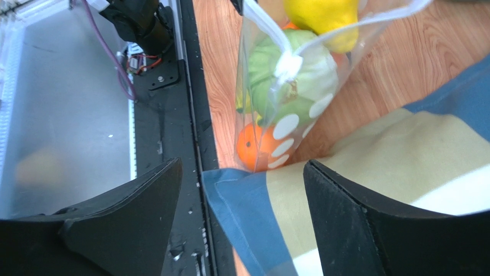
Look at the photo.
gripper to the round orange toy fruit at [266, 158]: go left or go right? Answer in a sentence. For alignment with the round orange toy fruit at [266, 158], the direction of travel is right.
